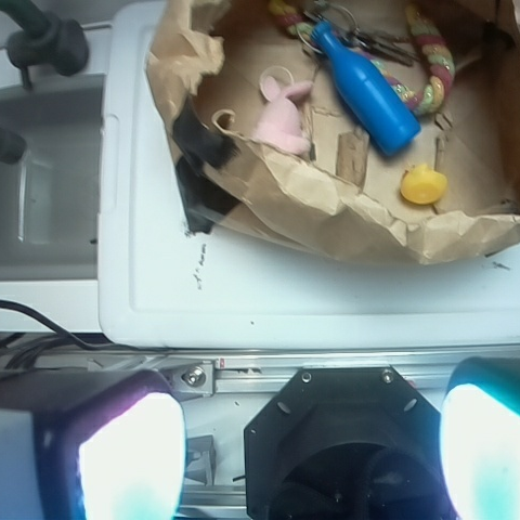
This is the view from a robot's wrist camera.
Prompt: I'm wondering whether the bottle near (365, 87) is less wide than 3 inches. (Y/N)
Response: Y.

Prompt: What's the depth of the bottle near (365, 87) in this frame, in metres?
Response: 0.258

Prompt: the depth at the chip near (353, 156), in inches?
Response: 10.9

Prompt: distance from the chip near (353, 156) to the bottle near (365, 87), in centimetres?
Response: 5.0

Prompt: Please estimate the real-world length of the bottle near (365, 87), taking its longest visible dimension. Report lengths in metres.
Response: 0.111

